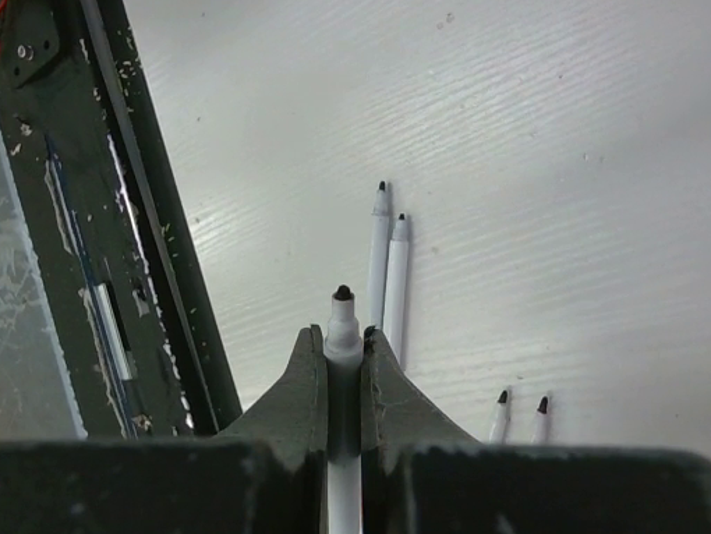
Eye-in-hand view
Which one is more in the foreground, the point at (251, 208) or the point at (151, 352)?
The point at (251, 208), by the look of it.

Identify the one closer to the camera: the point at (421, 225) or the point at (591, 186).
The point at (591, 186), I think.

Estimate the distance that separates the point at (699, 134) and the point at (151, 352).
Just about 32.9 cm.

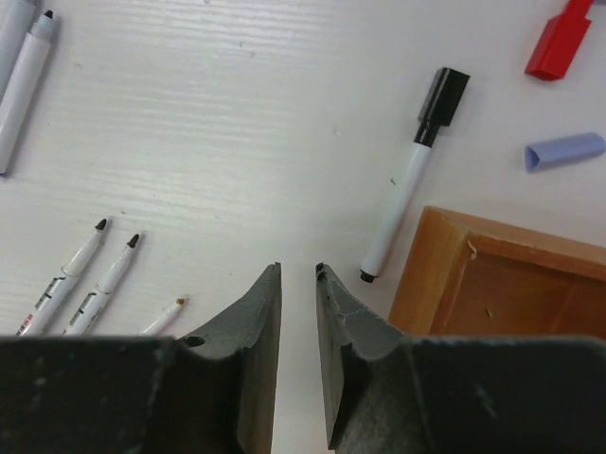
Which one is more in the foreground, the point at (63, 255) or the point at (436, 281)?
The point at (436, 281), by the look of it.

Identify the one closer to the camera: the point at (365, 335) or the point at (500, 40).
The point at (365, 335), I think.

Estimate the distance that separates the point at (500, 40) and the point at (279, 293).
Just about 14.8 cm.

